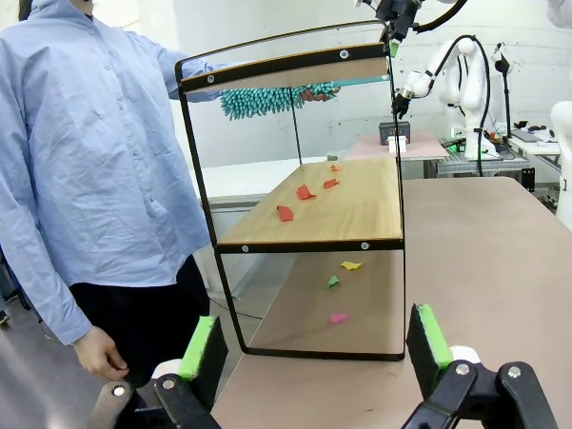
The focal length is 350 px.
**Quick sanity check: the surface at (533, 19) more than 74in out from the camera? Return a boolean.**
true

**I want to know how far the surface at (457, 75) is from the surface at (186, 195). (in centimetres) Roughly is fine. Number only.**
242

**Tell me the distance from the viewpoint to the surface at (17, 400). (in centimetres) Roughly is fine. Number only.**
135

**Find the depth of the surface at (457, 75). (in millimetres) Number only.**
2282

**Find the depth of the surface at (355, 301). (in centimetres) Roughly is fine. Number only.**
51

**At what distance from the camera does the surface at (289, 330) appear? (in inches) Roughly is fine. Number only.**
18

